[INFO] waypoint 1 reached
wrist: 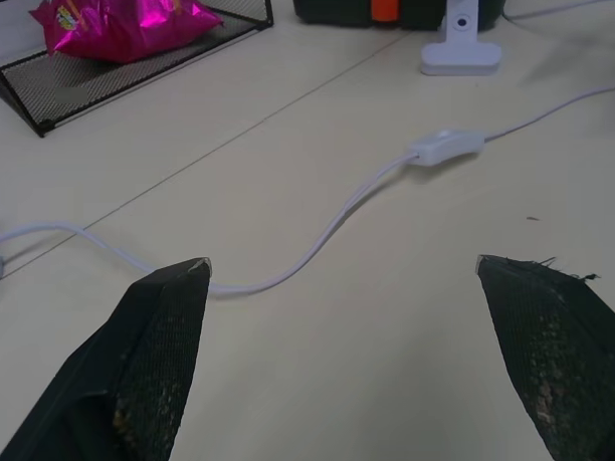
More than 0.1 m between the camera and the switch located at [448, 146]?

Yes

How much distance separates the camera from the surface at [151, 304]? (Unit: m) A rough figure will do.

0.07

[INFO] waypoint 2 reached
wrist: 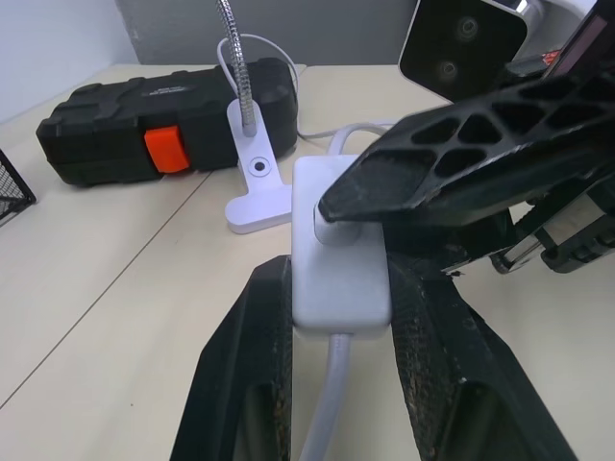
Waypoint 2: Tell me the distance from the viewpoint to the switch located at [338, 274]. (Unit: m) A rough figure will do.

0.09

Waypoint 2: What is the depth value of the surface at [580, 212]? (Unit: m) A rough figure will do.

0.10

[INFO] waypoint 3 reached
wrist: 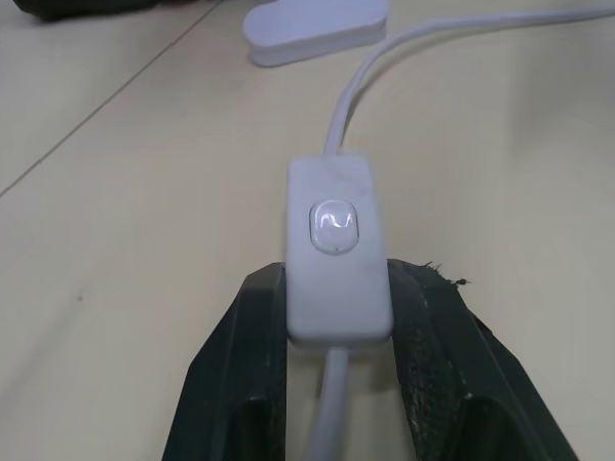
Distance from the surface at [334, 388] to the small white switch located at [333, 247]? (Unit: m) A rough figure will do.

0.03

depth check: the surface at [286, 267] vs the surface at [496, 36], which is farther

surface at [496, 36]

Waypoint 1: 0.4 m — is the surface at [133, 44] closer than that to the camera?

No

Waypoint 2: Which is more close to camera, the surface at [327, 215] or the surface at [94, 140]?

surface at [327, 215]

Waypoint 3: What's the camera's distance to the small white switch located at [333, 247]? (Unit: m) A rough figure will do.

0.09

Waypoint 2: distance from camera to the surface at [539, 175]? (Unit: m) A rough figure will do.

0.07

